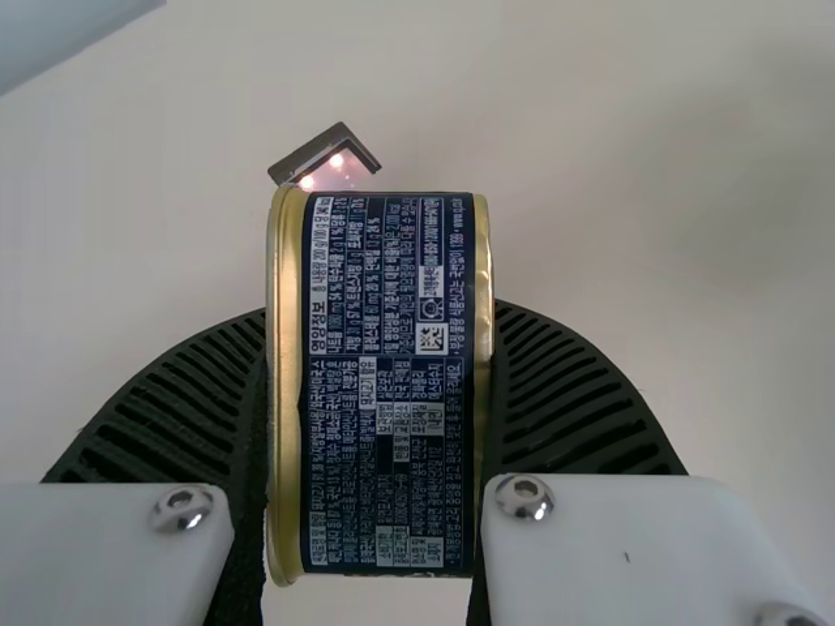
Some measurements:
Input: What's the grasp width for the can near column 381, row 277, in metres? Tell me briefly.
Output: The real-world width of the can near column 381, row 277 is close to 0.045 metres.
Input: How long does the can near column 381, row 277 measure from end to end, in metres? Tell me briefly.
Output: From one end to the other, the can near column 381, row 277 is roughly 0.080 metres.
